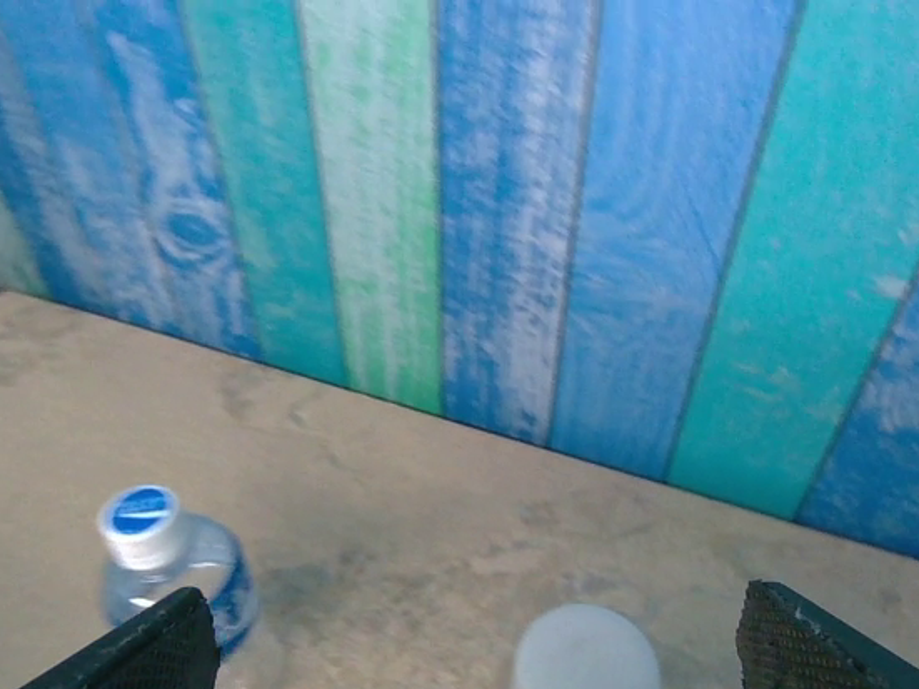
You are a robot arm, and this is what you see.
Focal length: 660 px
Input: In a depth image where larger numbers mean farther from the camera, which would have the smaller value, the white cap near (584, 674) or the bottle near (167, 568)?
Output: the white cap
Input: If the bottle near (167, 568)'s image x-coordinate (increasing rightward) were mistakenly reported using the white cap near (584, 674)'s, would the value be too large or too small?
Output: too large
Input: If a robot used the bottle near (167, 568)'s position as its estimate of where the white cap near (584, 674) is, which way would that estimate be off in the image, right or left?
Output: left
